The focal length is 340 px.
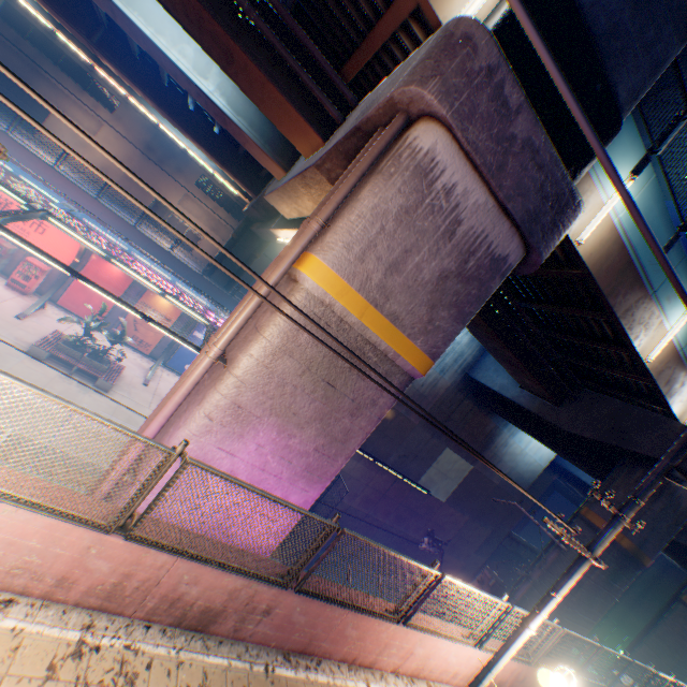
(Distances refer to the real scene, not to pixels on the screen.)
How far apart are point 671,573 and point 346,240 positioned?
6050 centimetres

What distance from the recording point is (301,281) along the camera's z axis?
5.51 metres

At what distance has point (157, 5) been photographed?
35.7 feet

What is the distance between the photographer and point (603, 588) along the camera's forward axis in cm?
1223

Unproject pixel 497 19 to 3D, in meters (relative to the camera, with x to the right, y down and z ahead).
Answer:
(2.37, -4.99, 5.29)

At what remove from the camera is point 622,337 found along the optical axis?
384 inches

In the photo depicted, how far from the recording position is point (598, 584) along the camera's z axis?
472 inches

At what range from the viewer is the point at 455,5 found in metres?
5.56

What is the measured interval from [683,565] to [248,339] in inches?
1127

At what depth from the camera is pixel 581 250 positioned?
802 centimetres

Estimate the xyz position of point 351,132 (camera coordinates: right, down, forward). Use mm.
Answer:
(152, -3987, 6492)

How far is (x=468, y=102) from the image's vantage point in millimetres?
5254

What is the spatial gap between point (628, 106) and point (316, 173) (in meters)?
6.29

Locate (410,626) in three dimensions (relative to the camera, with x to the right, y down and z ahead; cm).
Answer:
(120, 507, 616)

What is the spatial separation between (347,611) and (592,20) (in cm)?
1047

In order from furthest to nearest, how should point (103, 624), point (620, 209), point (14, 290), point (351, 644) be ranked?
point (14, 290), point (620, 209), point (351, 644), point (103, 624)

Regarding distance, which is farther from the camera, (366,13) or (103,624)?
(366,13)

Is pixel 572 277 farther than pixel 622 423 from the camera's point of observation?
No

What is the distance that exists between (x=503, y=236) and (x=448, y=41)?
312 centimetres

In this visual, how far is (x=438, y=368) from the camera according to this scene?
18922 mm

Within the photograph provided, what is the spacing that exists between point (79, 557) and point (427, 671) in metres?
6.98

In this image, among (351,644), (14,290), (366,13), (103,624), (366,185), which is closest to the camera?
(103,624)

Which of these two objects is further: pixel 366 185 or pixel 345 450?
pixel 345 450
